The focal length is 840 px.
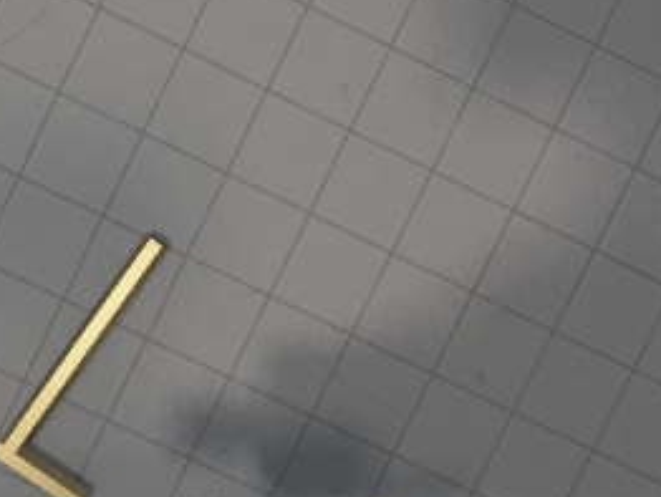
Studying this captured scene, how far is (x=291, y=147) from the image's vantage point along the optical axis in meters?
0.17

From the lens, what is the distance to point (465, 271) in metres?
0.18

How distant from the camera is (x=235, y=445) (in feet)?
0.59

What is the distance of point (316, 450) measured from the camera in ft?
0.59

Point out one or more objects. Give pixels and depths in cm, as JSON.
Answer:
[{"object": "hex key", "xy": [66, 374], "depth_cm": 16.8}]

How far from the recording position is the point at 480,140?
177 mm

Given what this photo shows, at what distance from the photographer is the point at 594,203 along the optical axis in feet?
0.60
